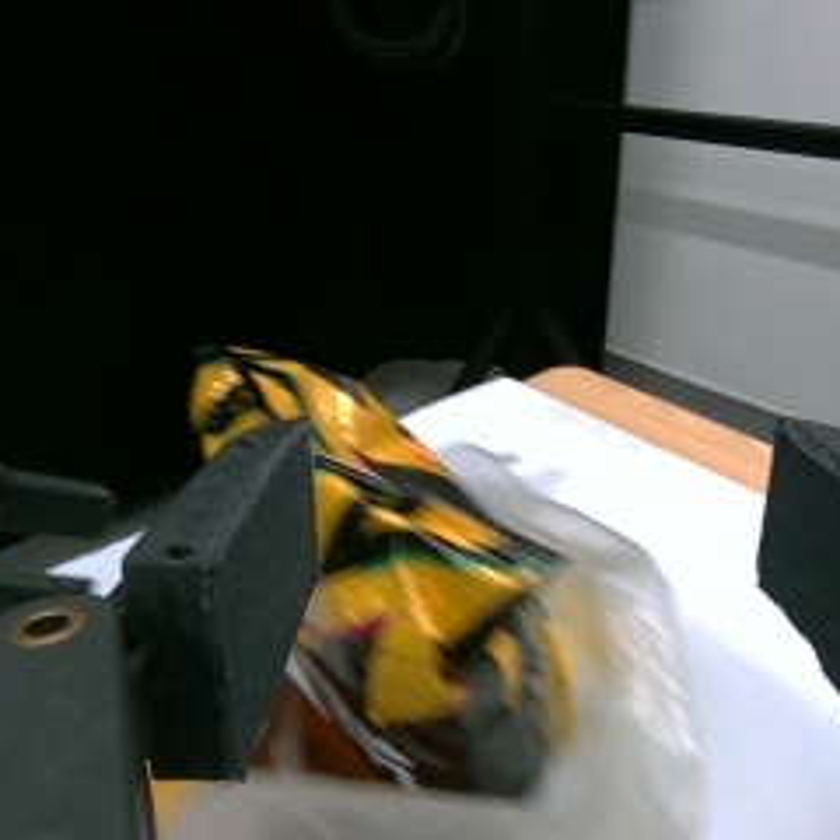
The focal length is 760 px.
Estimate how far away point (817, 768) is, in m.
0.317
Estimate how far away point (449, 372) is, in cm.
163.0
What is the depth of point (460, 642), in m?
0.174
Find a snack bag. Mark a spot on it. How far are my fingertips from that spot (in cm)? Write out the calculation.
Where the fingertips would meet: pixel (537, 464), depth ~ 11.2 cm
Snack bag: pixel (432, 673), depth ~ 17.5 cm
Forward = object depth - fingertip depth = 17.5 - 11.2 = 6.3 cm
Right of the fingertips ~ -1.9 cm
Down from the fingertips ~ 5.2 cm
Straight-line distance = sqrt(forward**2 + right**2 + down**2) = sqrt(6.3**2 + (-1.9)**2 + 5.2**2) = 8.4 cm
